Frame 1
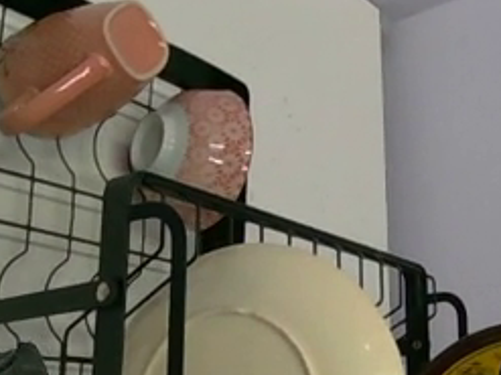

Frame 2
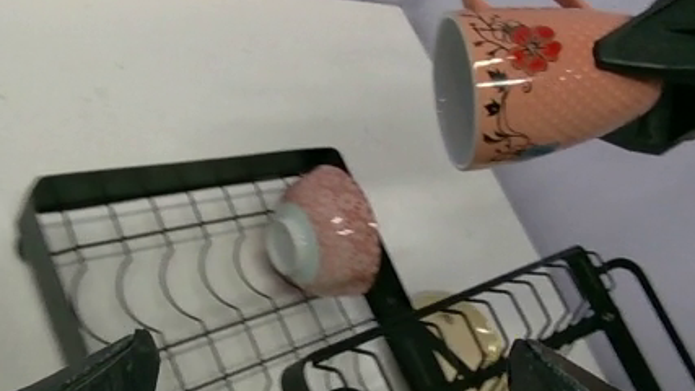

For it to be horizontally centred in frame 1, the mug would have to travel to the right.
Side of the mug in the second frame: right.
